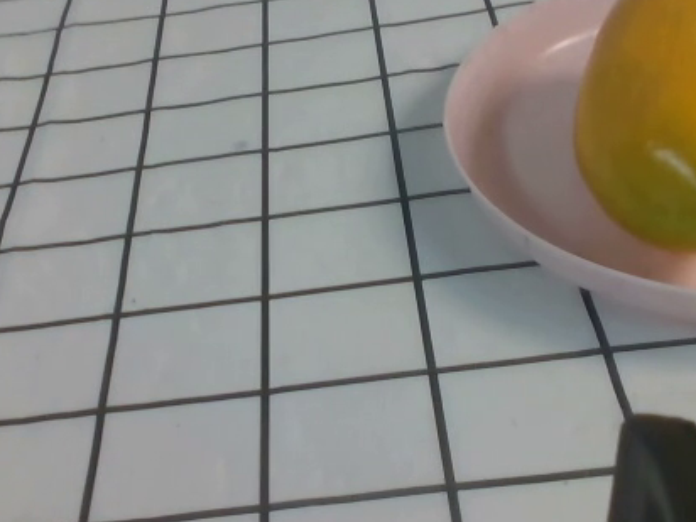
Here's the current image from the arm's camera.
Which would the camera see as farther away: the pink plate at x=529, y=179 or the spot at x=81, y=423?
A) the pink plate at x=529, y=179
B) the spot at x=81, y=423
A)

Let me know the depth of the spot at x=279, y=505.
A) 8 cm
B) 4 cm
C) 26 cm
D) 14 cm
C)

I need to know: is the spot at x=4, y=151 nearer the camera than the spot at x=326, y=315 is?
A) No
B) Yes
A)

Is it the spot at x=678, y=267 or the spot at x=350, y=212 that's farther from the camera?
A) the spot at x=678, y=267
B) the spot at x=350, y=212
B)

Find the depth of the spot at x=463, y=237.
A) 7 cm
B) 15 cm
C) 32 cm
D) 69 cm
C)

